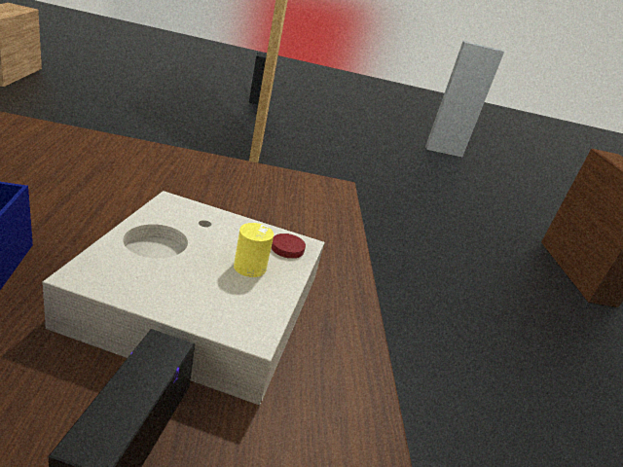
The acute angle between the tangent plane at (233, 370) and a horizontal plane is 90°.
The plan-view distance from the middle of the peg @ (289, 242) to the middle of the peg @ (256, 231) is 0.05 m.
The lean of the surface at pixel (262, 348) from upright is 90°.
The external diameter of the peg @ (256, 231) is 0.03 m.
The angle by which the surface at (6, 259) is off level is 90°.
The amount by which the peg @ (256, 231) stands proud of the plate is 0.04 m.
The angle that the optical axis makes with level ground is 30°.
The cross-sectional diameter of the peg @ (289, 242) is 0.03 m.
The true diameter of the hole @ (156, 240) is 0.05 m.
